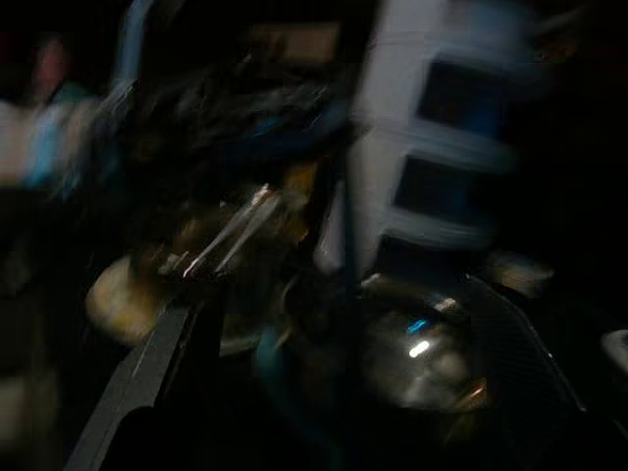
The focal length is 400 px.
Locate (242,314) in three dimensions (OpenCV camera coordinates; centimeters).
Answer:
(-6.4, 8.0, 37.1)

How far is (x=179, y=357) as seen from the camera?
7.3 cm

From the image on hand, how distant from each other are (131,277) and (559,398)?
14.06 inches

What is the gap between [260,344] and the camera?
0.345 metres

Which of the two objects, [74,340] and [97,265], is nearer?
[74,340]

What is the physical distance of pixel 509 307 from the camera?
0.281 feet

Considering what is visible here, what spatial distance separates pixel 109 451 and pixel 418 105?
18.27 inches

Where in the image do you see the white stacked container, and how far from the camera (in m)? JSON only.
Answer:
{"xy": [446, 137], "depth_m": 0.453}

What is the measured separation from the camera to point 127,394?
0.215 feet

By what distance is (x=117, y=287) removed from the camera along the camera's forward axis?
0.372 meters

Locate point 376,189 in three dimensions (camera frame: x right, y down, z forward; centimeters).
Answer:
(8.1, -4.9, 49.7)

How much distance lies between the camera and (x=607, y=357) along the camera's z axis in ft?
1.561

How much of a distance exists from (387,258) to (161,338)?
458 millimetres

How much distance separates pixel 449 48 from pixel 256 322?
35.2 centimetres

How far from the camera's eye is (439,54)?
437 millimetres

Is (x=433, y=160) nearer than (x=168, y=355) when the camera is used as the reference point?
No

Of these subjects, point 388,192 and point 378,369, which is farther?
point 388,192

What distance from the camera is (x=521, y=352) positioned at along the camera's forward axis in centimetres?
7.9
